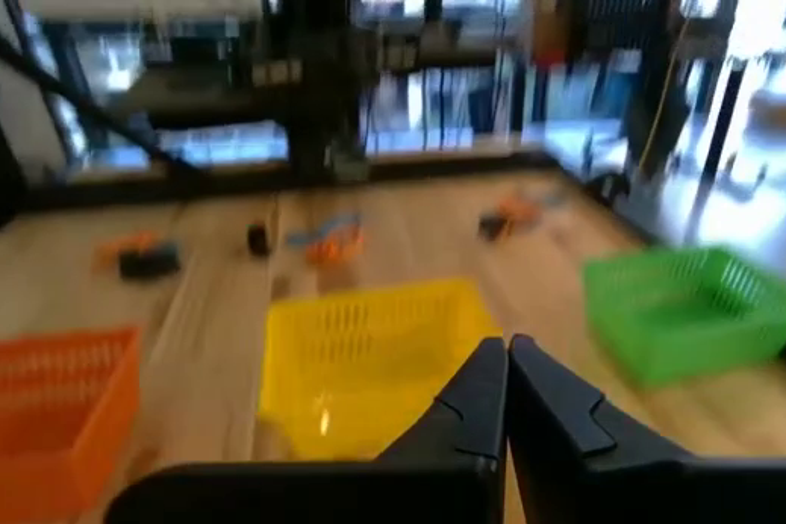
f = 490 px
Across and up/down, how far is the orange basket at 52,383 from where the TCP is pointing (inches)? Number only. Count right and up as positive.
-11.5, -5.2
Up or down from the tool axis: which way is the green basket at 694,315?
down
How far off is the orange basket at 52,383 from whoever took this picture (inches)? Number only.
13.1
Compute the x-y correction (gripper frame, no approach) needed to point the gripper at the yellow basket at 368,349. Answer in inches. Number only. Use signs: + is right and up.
-3.4, -5.4
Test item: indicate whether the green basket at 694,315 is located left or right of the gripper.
right
